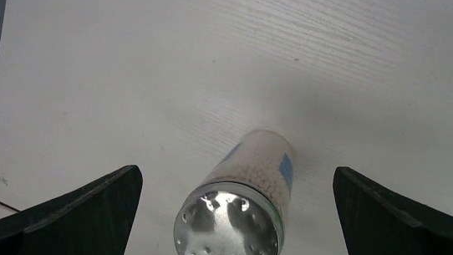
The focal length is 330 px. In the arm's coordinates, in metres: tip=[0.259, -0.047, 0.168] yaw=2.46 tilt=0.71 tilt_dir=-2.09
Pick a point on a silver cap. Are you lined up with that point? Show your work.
Silver cap: pixel (229, 237)
Going straight down, the gripper lands at: (267, 123)
Error right in the picture ≈ -0.005 m
Error up in the picture ≈ -0.035 m
Picture right, in the arm's axes = (cos(yaw), sin(yaw)) = (cos(2.46), sin(2.46)) = (-0.777, 0.630)
Picture up, in the arm's axes = (-sin(yaw), cos(yaw)) = (-0.630, -0.777)
Move = error right × picture right + error up × picture up = -0.005 × (-0.777, 0.630) + (-0.035) × (-0.630, -0.777) = (0.026, 0.024) m
Target = tip + move = (0.259, -0.047) + (0.026, 0.024) = (0.285, -0.023) m
Distance to move = √(0.026² + 0.024²) = 0.035 m
Lined up (within 0.02 m)? 0.035 ≥ 0.02, so no
